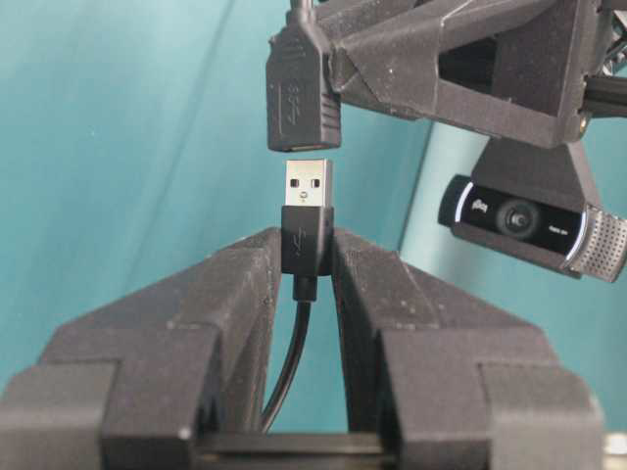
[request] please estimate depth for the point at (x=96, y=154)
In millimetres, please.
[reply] I'd say 305 millimeters.
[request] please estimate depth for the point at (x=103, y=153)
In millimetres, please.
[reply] I'd say 308 millimeters.
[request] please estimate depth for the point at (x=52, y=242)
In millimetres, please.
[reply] I'd say 294 millimeters.
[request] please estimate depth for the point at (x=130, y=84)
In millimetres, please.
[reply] I'd say 313 millimeters.
